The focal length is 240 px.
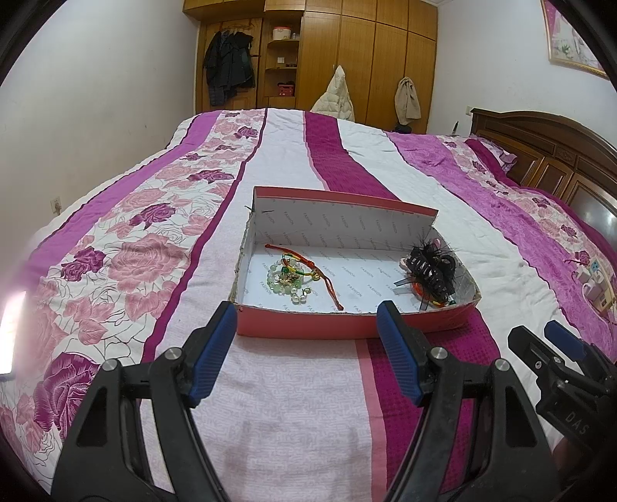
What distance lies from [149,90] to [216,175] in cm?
204.7

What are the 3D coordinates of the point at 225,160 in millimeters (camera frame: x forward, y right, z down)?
(681, -249, -270)

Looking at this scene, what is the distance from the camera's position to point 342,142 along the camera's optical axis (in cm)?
105.0

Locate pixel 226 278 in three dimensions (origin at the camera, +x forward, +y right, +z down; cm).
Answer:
(27.4, -9.5, 3.9)

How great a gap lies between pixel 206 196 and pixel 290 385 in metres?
0.38

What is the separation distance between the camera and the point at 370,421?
150 mm

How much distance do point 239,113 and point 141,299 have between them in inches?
46.29

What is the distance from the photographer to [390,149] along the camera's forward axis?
1.04 meters

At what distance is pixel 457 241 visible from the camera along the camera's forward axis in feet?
1.30

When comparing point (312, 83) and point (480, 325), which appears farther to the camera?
point (312, 83)

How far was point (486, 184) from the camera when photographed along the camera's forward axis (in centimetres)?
93.1

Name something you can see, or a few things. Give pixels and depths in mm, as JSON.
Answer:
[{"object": "shallow pink cardboard box", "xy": [347, 326], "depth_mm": 201}, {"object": "black feathered hair clip", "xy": [432, 270], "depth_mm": 263}]

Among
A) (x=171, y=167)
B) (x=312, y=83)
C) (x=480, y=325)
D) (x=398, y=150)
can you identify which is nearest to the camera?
(x=480, y=325)

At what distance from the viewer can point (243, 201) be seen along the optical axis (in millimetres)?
441

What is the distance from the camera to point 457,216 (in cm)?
50.9

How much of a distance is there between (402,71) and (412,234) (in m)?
2.70

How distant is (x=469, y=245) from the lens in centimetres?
38.7

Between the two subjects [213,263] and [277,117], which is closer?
[213,263]
